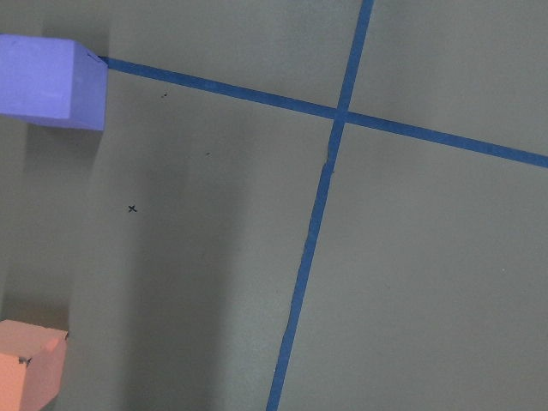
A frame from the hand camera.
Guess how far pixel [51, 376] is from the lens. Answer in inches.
It's about 14 inches away.
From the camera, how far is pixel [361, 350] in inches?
Depth: 15 inches.
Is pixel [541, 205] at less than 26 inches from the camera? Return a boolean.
true
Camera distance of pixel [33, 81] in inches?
About 12 inches.
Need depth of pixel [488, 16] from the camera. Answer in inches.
Looks like 14 inches.
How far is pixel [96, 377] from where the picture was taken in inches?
15 inches or so.
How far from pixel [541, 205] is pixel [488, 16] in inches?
roughly 7 inches
